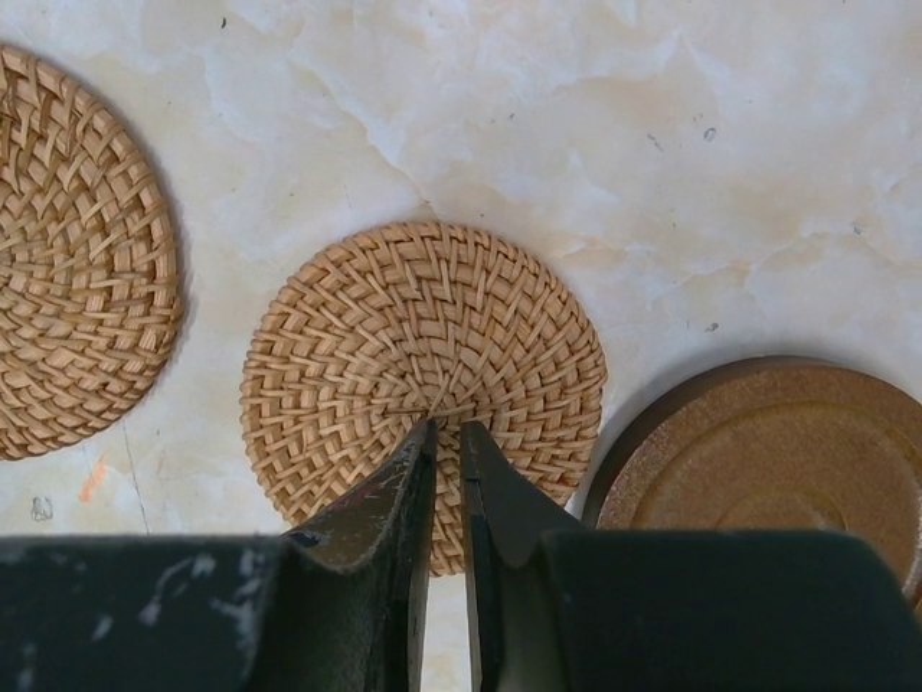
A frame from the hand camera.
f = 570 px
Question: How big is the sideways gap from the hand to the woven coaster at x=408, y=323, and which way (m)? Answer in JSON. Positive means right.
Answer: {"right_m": -0.010}

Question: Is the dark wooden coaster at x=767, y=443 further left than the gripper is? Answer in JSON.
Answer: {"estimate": false}

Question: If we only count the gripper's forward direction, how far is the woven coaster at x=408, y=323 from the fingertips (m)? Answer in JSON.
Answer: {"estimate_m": 0.020}

